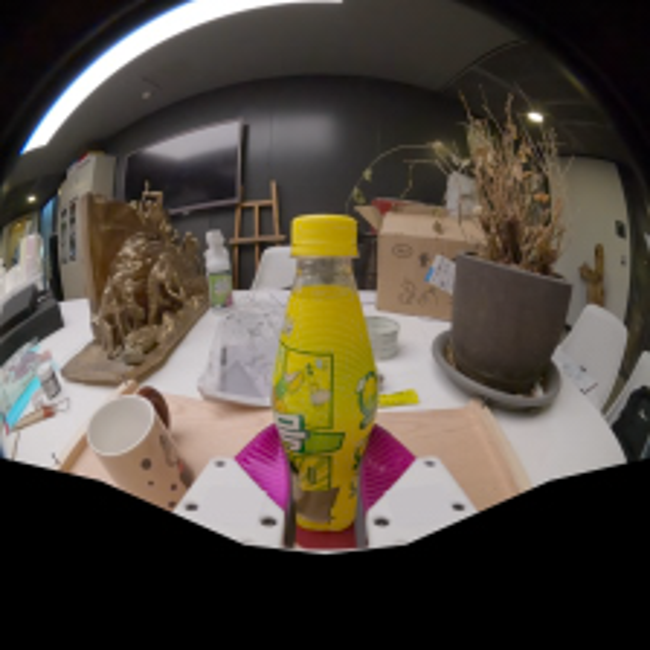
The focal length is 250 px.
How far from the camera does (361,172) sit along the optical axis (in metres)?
2.043

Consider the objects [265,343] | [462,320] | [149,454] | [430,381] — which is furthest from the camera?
[265,343]

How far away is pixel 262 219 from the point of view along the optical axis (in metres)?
2.163

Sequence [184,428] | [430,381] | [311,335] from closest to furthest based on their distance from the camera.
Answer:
[311,335] → [184,428] → [430,381]

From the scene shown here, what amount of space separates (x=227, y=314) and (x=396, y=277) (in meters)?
0.469

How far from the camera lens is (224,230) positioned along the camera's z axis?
2171 millimetres

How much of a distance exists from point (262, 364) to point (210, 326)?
26.2 centimetres

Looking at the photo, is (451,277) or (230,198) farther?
(230,198)

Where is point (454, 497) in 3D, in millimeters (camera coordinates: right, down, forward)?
(48, 64, 67)

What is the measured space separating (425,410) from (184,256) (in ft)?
2.384

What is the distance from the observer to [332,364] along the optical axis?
0.337ft

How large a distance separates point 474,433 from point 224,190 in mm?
2439

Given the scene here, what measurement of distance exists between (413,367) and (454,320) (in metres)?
0.111

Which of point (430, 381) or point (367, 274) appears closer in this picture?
point (430, 381)

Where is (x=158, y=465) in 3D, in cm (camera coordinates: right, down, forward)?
(-14.0, 11.9, 15.1)

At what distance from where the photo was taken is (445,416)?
12.01 inches

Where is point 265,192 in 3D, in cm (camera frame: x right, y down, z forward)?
(-55.6, -121.8, 208.9)

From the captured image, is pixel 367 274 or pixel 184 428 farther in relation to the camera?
pixel 367 274

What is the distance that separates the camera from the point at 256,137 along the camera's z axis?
1.877 metres

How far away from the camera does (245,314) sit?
0.621m

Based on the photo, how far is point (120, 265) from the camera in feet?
1.432

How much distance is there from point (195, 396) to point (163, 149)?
9.211ft

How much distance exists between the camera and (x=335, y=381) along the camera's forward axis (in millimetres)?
103
